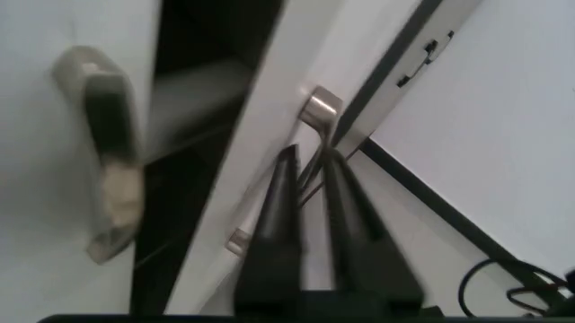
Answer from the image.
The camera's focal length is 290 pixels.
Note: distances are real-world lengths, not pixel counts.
Input: distance between point (421, 152) and point (406, 167)? Roughly is fine.
Output: 6 cm
Input: Need to know if point (496, 75) is further from the camera than point (508, 241). Write 1 for yes and 0 for no.
Output: 0
Input: Work out how far point (496, 75) is from point (508, 241). Roughly is fine.
Output: 51 cm
Input: please estimate depth for point (406, 167)
Roughly is fine.
Output: 89 cm
Input: how much further back is point (421, 152) compared to point (535, 41)
Roughly is fine.
Output: 21 cm
Input: Checking: how far is point (524, 245) from point (535, 41)? Roughly is fine.
Output: 59 cm
Input: Which has the larger distance to the camera, point (494, 74) or point (524, 245)?
Output: point (524, 245)
